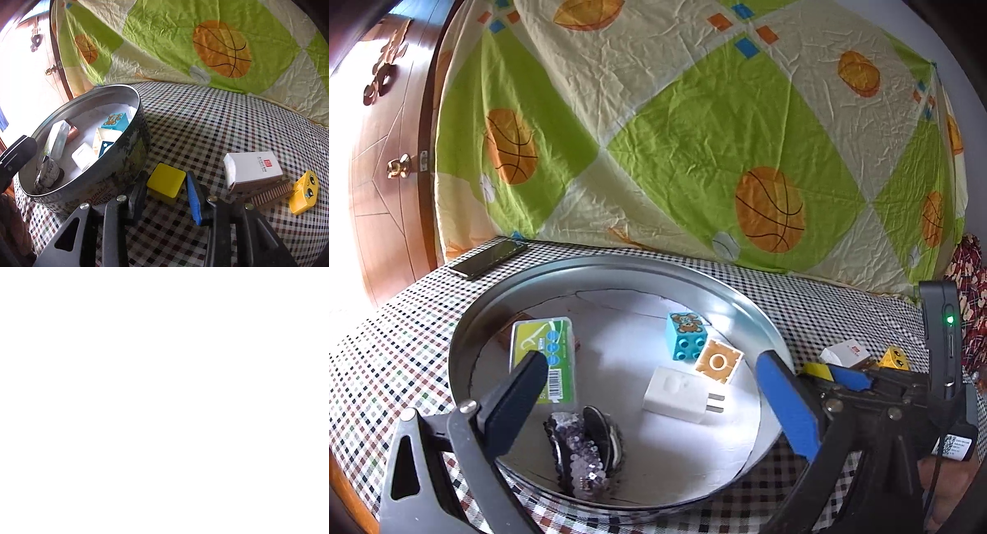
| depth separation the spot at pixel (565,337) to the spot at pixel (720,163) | 20.0 cm |
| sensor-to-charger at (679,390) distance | 17.7 cm |
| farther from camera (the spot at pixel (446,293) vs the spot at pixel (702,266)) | the spot at pixel (702,266) |
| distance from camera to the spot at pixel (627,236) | 47.9 cm |
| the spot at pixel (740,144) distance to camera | 35.8 cm |
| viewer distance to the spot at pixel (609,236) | 48.0 cm |
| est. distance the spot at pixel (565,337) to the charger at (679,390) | 9.5 cm |
